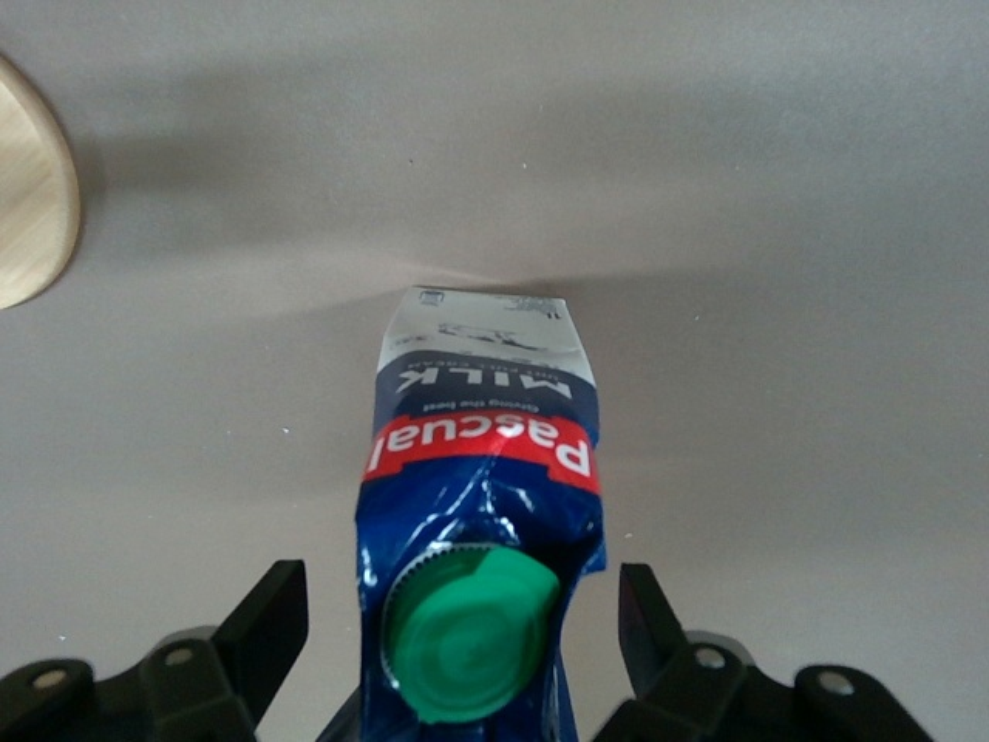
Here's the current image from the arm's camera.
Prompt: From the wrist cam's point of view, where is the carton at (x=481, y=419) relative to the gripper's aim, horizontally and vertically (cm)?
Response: 0.6 to the right; 5.5 up

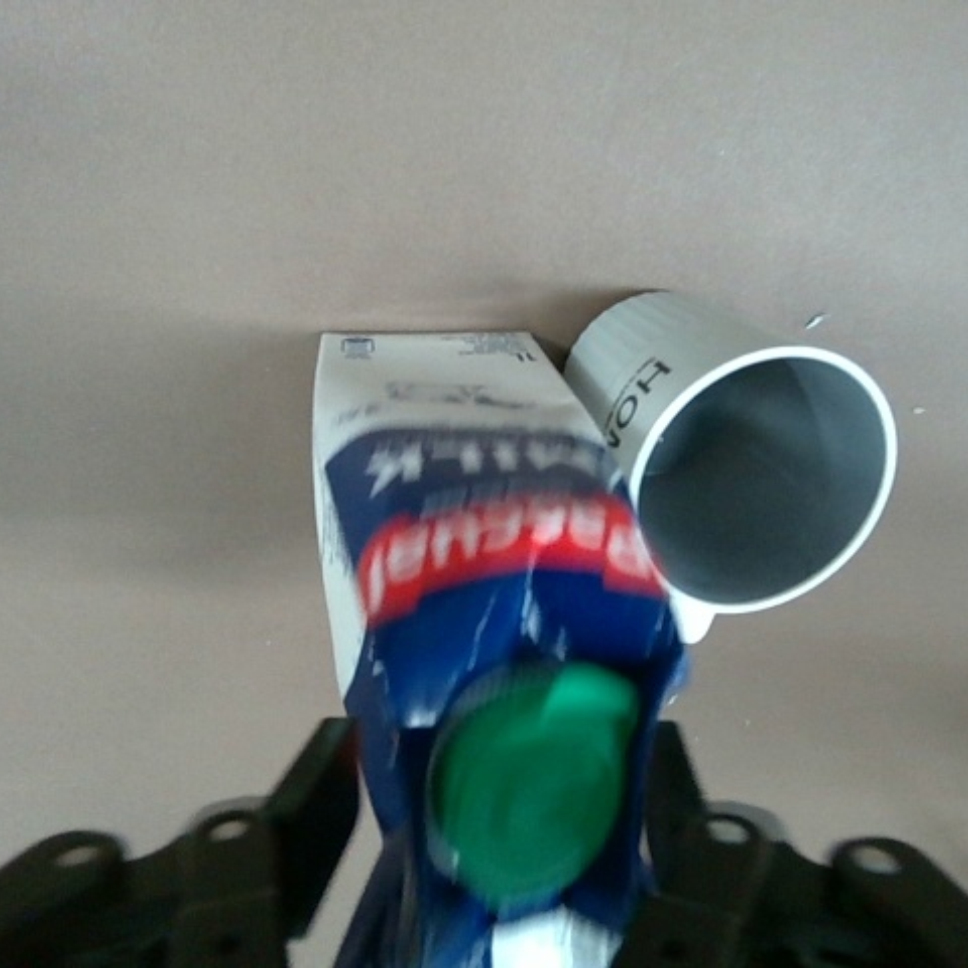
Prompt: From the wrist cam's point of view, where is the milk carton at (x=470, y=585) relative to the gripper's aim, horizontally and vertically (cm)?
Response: 0.2 to the left; 4.9 up

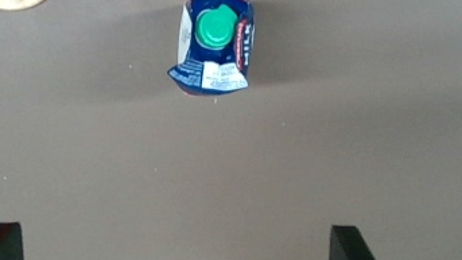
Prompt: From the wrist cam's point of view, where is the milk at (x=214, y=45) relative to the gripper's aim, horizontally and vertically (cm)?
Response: 1.5 to the right; 5.1 up

